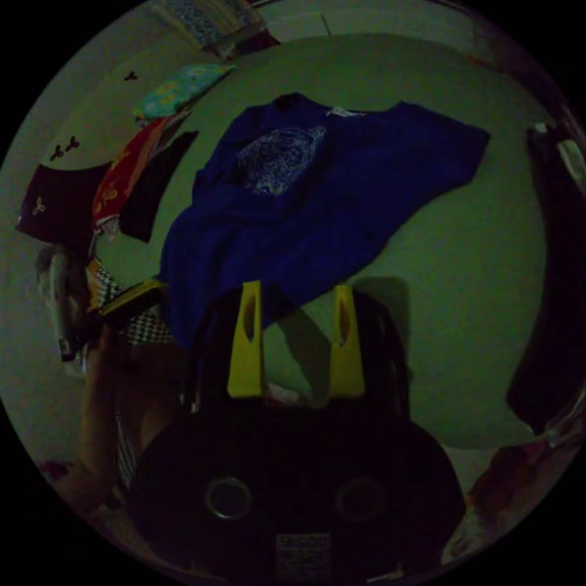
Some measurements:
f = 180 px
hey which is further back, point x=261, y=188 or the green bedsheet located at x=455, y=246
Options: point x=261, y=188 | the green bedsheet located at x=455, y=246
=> point x=261, y=188
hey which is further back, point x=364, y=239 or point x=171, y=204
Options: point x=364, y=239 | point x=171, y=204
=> point x=171, y=204
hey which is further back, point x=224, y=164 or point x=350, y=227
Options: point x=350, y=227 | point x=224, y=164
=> point x=224, y=164
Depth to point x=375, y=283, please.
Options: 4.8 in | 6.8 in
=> 6.8 in
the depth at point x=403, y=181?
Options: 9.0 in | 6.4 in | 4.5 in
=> 6.4 in
